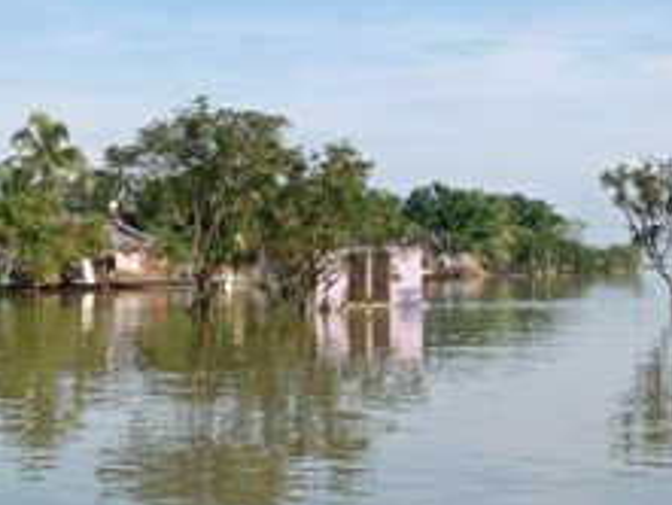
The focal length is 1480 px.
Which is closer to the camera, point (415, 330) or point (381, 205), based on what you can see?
point (415, 330)

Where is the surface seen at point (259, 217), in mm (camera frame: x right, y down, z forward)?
(-3058, -1411, 59788)

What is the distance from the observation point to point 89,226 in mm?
69393

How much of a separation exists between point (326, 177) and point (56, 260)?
1547 centimetres

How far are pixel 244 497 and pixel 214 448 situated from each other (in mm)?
3271

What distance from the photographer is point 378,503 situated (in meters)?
13.4

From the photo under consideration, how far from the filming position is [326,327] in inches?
1891

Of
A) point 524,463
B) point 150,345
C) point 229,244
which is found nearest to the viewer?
point 524,463

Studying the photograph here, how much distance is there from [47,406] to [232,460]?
597cm

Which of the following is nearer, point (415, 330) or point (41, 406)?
point (41, 406)

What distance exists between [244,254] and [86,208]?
17.4m

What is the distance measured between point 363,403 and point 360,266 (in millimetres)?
48326

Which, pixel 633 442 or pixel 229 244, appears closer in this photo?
pixel 633 442

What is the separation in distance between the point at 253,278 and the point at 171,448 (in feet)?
173

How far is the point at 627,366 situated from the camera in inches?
1208

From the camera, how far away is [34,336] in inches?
1514

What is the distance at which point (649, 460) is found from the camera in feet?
54.0

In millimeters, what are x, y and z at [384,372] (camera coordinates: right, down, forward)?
(932, 2293, 28378)

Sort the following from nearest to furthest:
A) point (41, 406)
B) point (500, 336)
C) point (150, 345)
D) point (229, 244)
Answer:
point (41, 406)
point (150, 345)
point (500, 336)
point (229, 244)

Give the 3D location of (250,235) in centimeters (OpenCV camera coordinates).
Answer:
(-347, -68, 6055)

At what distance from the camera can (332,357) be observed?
32736 mm

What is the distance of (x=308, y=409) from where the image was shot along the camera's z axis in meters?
21.3

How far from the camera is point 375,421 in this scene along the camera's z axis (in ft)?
65.3
